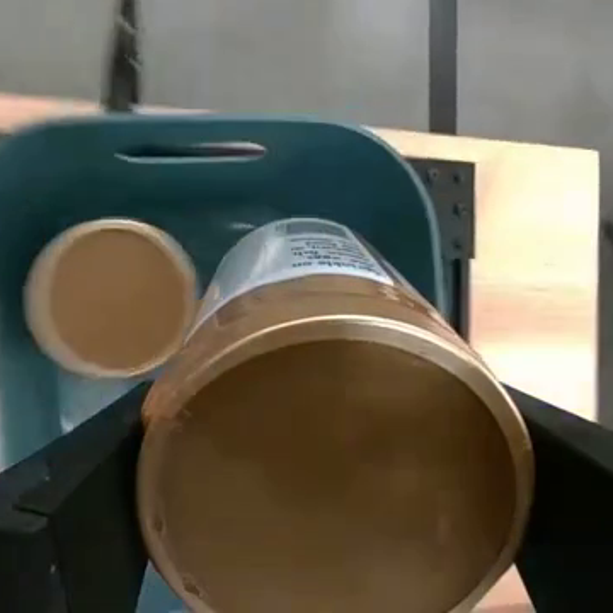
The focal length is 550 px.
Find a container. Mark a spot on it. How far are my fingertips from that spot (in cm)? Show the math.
Where the fingertips would meet: at (326, 401), depth ≈ 10.9 cm
Container: at (338, 457), depth ≈ 8.2 cm
Ahead = object depth - fingertip depth = 8.2 - 10.9 = -2.7 cm
Right of the fingertips ≈ -0.1 cm
Down from the fingertips ≈ 0.4 cm
Straight-line distance = √(ahead² + right² + down²) = √((-2.7)² + (-0.1)² + 0.4²) = 2.7 cm
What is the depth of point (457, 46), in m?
1.358
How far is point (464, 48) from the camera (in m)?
1.361
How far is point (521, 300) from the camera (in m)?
0.373
